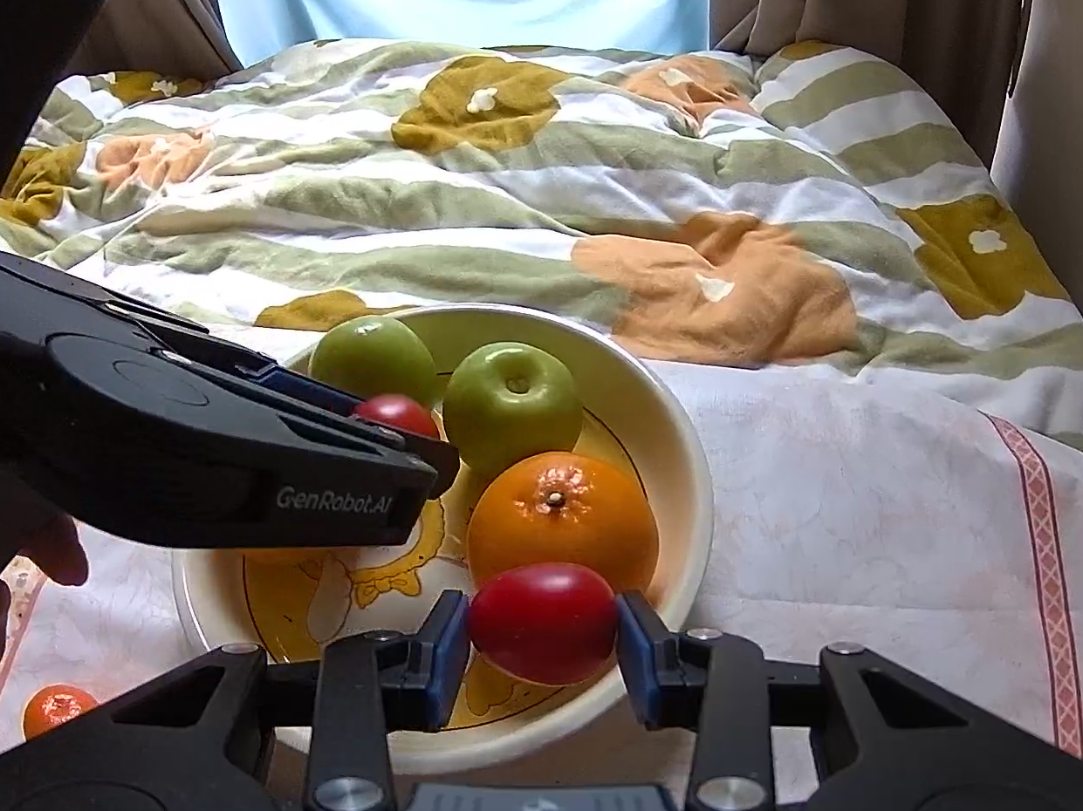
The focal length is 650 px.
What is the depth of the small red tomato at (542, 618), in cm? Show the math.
Real size ≈ 2.6 cm
Opposite edges: (542, 563), (542, 684)
Size in the image = 684 - 563 = 121 px
Distance from the camera = focal length × real size / size in the image = 650 × 2.6 / 121 = 14.0 cm
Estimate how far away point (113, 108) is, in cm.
101.2
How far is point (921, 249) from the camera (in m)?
0.632
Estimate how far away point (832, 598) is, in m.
0.227
